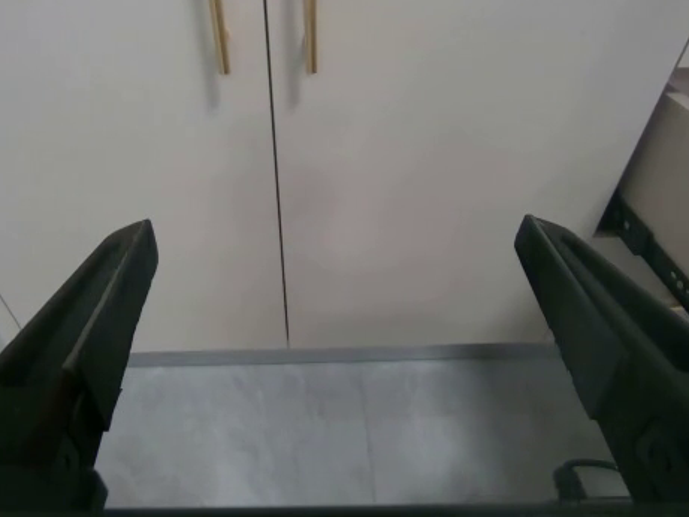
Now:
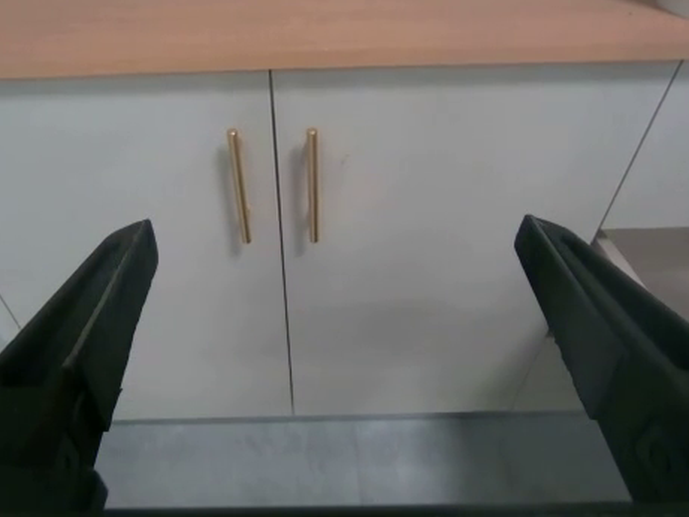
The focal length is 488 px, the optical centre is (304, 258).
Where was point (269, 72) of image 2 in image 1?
out of view
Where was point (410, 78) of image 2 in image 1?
out of view
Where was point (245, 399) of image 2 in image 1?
[232, 326]
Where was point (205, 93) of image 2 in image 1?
out of view
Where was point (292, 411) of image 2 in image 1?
[287, 344]
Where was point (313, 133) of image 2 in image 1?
out of view
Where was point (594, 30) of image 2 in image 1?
out of view
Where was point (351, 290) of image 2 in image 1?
[358, 163]
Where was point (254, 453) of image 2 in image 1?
[244, 400]
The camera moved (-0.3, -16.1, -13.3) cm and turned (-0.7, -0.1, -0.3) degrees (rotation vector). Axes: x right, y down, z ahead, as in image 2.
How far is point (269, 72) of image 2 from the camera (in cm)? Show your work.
In image 1: out of view, so can't triangulate
Estimated depth ≈ 47.0 cm
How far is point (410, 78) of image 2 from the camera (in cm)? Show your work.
In image 1: out of view, so can't triangulate
Estimated depth ≈ 47.5 cm
